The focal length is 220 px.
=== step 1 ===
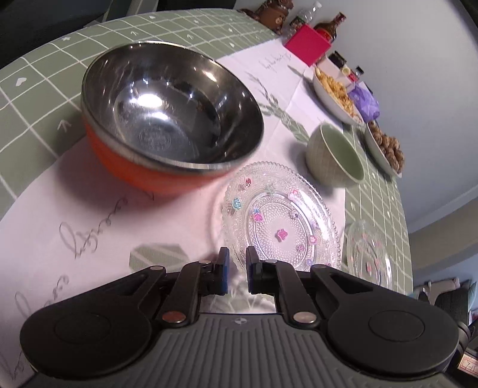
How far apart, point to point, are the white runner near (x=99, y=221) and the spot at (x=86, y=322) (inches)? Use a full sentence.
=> Measured in 3D, the distance from the white runner near (x=99, y=221) to the spot at (x=86, y=322) is 3.7 inches.
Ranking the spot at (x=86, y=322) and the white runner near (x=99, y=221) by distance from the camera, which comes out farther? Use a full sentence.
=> Between the white runner near (x=99, y=221) and the spot at (x=86, y=322), the one that lies farther from the camera is the white runner near (x=99, y=221).
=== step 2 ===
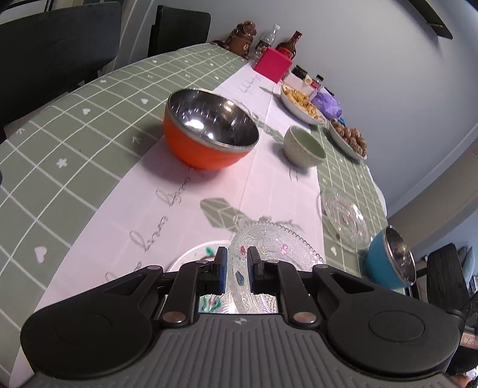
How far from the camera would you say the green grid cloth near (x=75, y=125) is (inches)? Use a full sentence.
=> In this image, the depth of the green grid cloth near (x=75, y=125) is roughly 8.7 inches.
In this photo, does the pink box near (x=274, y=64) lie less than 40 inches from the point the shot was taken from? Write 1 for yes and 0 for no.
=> 1
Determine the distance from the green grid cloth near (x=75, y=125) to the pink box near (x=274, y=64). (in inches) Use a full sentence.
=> The distance from the green grid cloth near (x=75, y=125) to the pink box near (x=274, y=64) is 30.2 inches.
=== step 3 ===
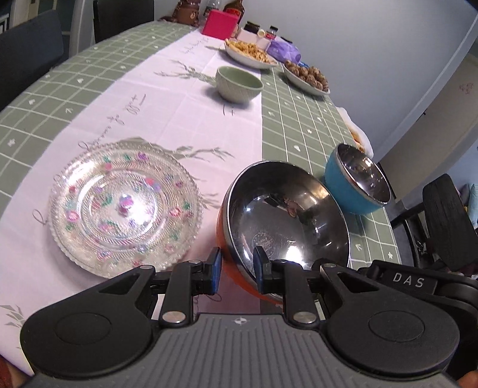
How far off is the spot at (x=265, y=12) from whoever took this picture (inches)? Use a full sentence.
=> The camera depth at the spot at (x=265, y=12) is 30.5 inches.
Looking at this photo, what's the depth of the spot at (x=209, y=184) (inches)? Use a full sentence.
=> The depth of the spot at (x=209, y=184) is 10.5 inches.
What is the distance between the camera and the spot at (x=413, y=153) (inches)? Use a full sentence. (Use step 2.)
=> The spot at (x=413, y=153) is at a depth of 42.9 inches.
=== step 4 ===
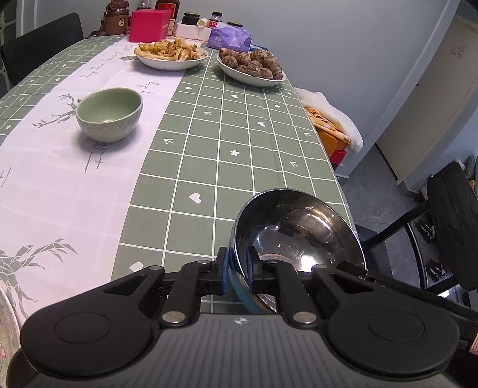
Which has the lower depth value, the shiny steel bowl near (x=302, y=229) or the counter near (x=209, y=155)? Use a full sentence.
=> From the camera's viewpoint, the closer of the shiny steel bowl near (x=302, y=229) and the counter near (x=209, y=155) is the shiny steel bowl.
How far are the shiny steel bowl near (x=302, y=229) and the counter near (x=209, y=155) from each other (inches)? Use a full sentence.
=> Between the shiny steel bowl near (x=302, y=229) and the counter near (x=209, y=155), the distance is 6.5 inches.
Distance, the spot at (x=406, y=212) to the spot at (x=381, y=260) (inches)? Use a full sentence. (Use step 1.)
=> The spot at (x=381, y=260) lies at a distance from the spot at (x=406, y=212) of about 46.7 inches.
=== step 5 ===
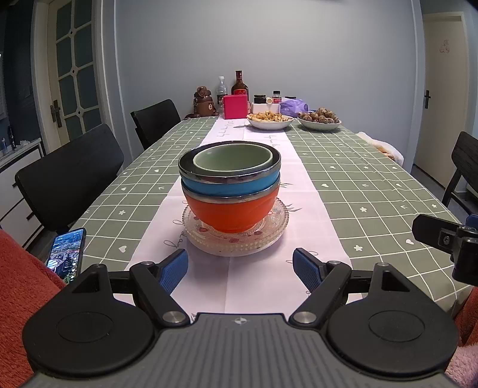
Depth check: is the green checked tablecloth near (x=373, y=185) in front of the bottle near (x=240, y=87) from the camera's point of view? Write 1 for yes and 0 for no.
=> 1
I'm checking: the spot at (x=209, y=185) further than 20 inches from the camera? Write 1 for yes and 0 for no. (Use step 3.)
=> 0
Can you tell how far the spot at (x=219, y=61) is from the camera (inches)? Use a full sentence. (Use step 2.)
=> Relative to the camera, the spot at (x=219, y=61) sits at a depth of 25.0 inches.
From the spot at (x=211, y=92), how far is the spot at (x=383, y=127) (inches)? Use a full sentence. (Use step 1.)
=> The distance from the spot at (x=211, y=92) to the spot at (x=383, y=127) is 40.9 inches.
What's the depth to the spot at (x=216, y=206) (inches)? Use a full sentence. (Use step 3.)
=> In camera coordinates, the spot at (x=216, y=206) has a depth of 9.9 inches.
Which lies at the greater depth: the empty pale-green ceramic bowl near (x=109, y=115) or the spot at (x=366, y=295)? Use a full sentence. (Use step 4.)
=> As for the empty pale-green ceramic bowl near (x=109, y=115) and the spot at (x=366, y=295), the farther away is the empty pale-green ceramic bowl near (x=109, y=115).
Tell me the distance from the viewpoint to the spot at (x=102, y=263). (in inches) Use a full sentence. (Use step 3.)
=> Along the camera's viewing axis, the spot at (x=102, y=263) is 5.9 inches out.
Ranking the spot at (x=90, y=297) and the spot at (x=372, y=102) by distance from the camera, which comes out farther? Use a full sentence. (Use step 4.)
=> Between the spot at (x=90, y=297) and the spot at (x=372, y=102), the object deeper in the scene is the spot at (x=372, y=102).
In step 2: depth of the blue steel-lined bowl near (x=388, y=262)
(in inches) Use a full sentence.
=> The picture puts the blue steel-lined bowl near (x=388, y=262) at a depth of 11.6 inches.
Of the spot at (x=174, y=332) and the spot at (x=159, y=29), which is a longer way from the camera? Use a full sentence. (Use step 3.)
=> Between the spot at (x=159, y=29) and the spot at (x=174, y=332), the one that lies farther from the camera is the spot at (x=159, y=29).
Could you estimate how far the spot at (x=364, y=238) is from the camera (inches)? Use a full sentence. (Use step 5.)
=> From where the picture was taken, the spot at (x=364, y=238) is about 11.4 inches away.
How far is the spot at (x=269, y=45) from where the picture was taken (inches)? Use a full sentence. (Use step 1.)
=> The estimated depth of the spot at (x=269, y=45) from the camera is 19.9 inches.
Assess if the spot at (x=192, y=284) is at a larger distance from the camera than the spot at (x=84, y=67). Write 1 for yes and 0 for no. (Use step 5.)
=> 0
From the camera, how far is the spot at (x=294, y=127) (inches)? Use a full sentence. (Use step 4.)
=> From where the picture was taken, the spot at (x=294, y=127) is about 16.4 inches away.
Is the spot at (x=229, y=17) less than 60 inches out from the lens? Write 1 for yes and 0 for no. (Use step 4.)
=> 1
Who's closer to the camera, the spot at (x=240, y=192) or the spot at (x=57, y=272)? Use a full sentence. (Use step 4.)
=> Weighing the spot at (x=240, y=192) against the spot at (x=57, y=272) for camera distance, the nearer is the spot at (x=57, y=272).
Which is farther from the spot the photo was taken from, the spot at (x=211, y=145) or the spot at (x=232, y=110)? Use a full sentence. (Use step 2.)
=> Of the spot at (x=211, y=145) and the spot at (x=232, y=110), the one sitting further away is the spot at (x=232, y=110).
